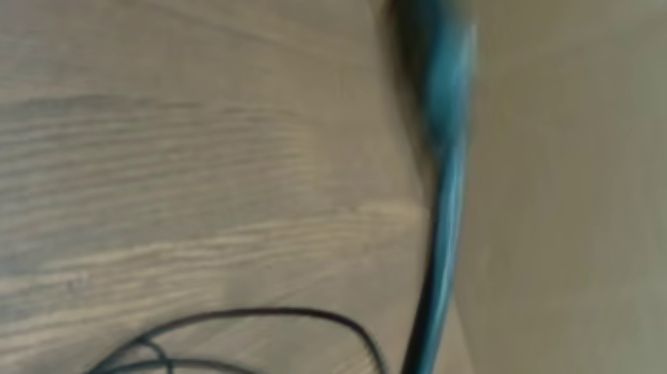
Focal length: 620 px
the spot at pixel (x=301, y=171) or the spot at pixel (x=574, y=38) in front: the spot at pixel (x=301, y=171)
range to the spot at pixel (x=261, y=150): 64.9 cm
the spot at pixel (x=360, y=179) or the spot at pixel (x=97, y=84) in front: the spot at pixel (x=97, y=84)
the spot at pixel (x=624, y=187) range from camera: 86.7 cm
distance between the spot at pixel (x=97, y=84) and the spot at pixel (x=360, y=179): 40.1 cm
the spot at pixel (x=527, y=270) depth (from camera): 94.1 cm
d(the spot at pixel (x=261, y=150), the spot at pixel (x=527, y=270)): 50.5 cm
